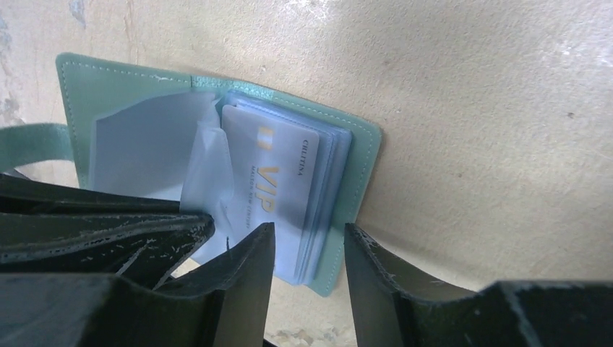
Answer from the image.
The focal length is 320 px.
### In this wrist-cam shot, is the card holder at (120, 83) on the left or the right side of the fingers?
Hmm, left.

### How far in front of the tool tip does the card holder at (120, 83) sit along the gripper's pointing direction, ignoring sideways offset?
The card holder at (120, 83) is 1.9 in ahead.

